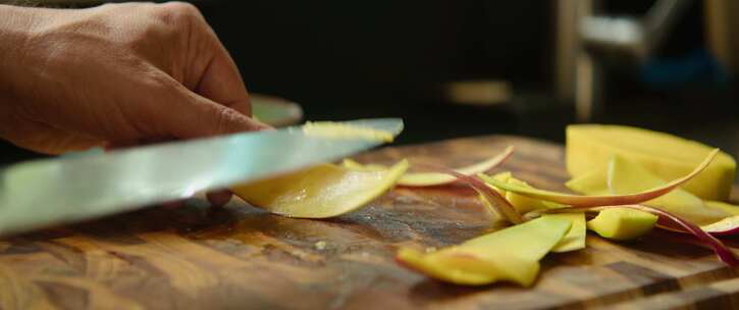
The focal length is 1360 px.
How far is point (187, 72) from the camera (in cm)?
68.3
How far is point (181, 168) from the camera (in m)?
0.513
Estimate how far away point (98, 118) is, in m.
0.625
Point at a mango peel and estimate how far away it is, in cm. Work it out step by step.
Position in the image: (600, 198)
Edge pixels: (480, 177), (713, 159)
Size in pixels = √((713 − 480)² + (177 − 159)²) = 234 px
True size ≈ 10.2 cm
Depth = focal length × true size / size in pixels = 1360 × 10.2 / 234 = 59.3 cm
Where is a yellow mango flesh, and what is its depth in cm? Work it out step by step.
Position in the image: (320, 191)
Edge pixels: (236, 195), (404, 172)
Size in pixels = √((404 − 236)² + (195 − 172)²) = 170 px
True size ≈ 7.7 cm
Depth = focal length × true size / size in pixels = 1360 × 7.7 / 170 = 61.6 cm
